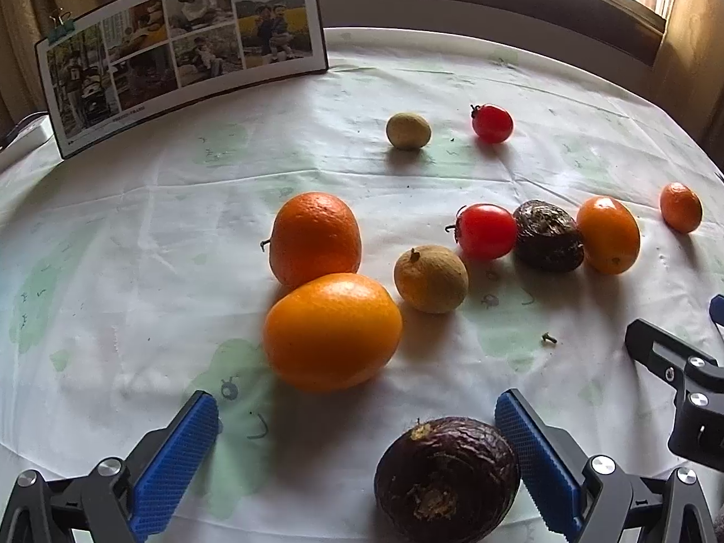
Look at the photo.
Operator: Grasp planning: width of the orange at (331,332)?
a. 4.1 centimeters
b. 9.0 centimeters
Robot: a
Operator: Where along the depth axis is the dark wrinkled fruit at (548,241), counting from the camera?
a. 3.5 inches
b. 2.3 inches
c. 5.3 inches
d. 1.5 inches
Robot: c
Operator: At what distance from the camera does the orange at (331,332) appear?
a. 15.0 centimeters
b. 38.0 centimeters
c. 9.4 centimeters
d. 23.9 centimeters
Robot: c
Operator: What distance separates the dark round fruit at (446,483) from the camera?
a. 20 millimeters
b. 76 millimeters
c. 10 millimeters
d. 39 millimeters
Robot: b
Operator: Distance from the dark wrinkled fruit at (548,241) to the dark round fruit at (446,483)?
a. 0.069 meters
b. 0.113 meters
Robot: b
